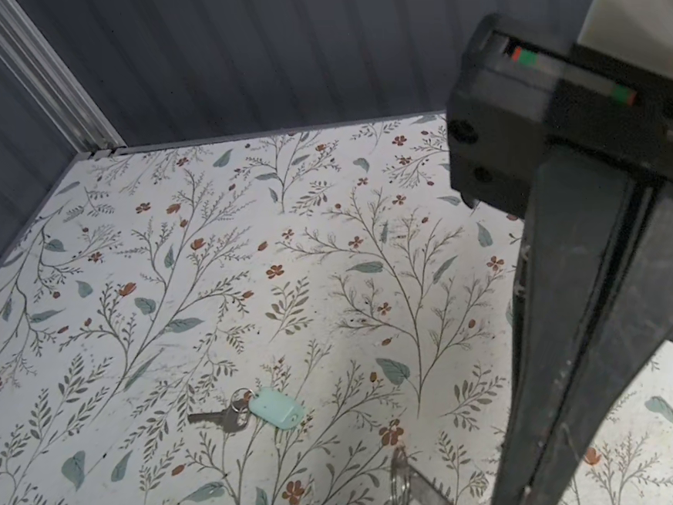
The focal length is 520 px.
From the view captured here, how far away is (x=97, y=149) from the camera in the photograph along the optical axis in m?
0.841

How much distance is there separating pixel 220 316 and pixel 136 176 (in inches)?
10.83

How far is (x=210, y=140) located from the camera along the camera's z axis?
737 millimetres

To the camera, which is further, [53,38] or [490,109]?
[53,38]

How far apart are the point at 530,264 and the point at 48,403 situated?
0.507 metres

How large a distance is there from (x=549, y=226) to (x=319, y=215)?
459 millimetres

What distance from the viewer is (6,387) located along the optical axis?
54.5 centimetres

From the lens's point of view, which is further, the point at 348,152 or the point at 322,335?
the point at 348,152

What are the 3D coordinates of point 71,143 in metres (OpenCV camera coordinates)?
(-0.330, -0.128, 0.830)

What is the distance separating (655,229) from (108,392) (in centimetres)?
48.8

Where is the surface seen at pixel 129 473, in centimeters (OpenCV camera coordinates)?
(-14.8, 15.7, 43.4)

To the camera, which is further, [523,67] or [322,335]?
[322,335]

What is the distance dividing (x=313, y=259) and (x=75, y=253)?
0.278 m

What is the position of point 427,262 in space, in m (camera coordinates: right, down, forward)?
(0.083, 0.009, 0.466)

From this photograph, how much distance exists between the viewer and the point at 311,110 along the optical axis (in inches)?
29.26

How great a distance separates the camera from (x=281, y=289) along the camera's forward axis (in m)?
0.508

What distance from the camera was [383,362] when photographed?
16.28 inches

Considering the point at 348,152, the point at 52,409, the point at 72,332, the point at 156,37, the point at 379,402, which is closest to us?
the point at 379,402

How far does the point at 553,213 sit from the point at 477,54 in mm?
41

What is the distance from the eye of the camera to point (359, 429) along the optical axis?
15.08 inches

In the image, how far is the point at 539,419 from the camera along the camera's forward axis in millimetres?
98

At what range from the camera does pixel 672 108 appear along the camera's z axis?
10.6 cm

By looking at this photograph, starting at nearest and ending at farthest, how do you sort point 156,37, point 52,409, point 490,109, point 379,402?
point 490,109 → point 379,402 → point 52,409 → point 156,37
